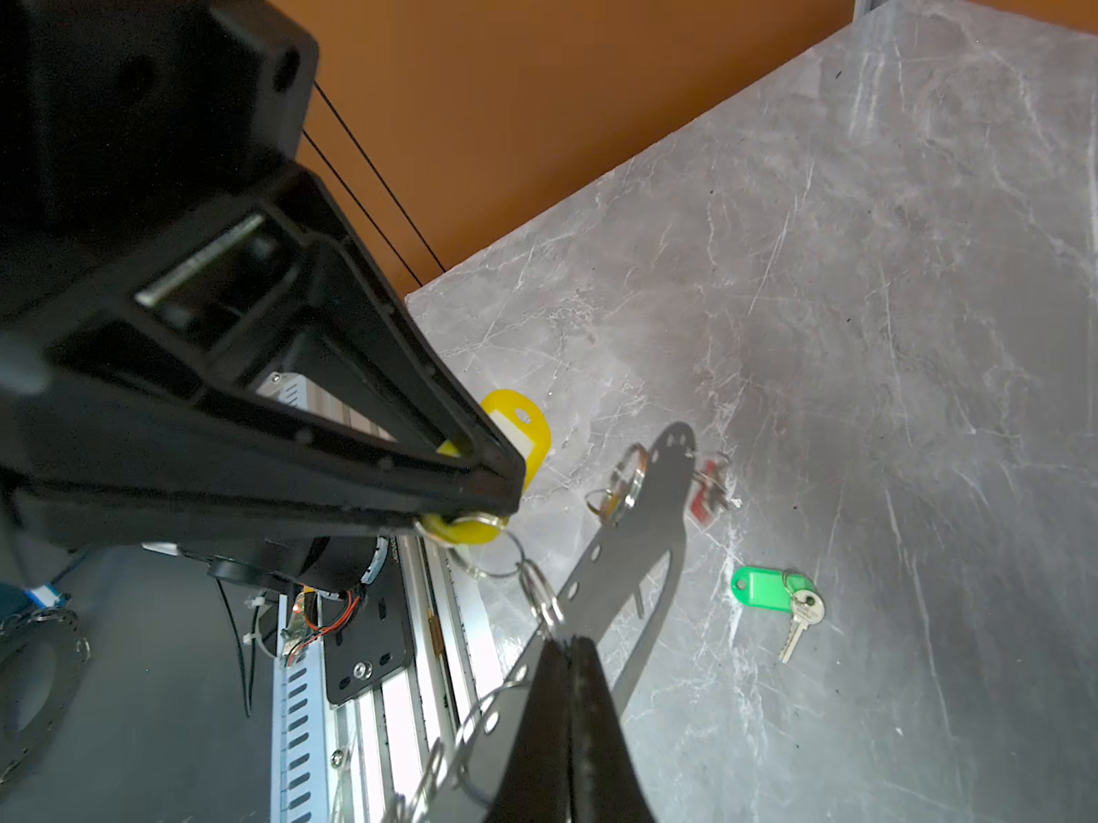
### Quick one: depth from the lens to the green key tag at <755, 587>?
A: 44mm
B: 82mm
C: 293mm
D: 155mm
C

